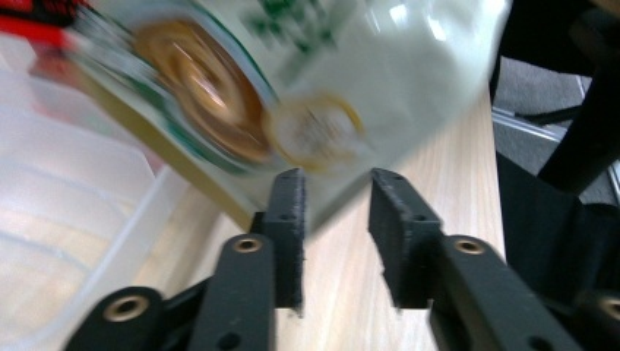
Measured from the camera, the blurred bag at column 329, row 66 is 11.9 centimeters away.
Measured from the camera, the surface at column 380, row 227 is 9.3 centimeters away.
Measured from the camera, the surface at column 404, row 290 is 7.8 centimeters away.
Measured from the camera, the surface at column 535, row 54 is 128.2 centimeters away.
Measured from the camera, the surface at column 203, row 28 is 11.8 centimeters away.
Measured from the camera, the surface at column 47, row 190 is 20.2 centimeters away.
